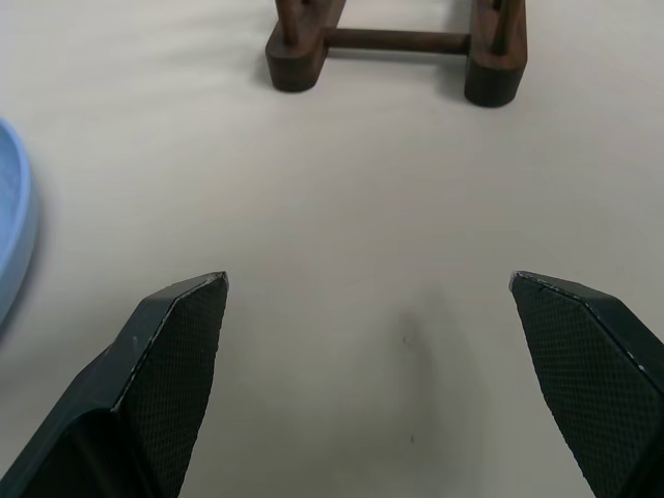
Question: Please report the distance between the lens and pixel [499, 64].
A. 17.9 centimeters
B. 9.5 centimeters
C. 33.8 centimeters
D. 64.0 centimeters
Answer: A. 17.9 centimeters

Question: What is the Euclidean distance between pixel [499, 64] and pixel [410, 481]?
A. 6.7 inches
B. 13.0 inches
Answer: A. 6.7 inches

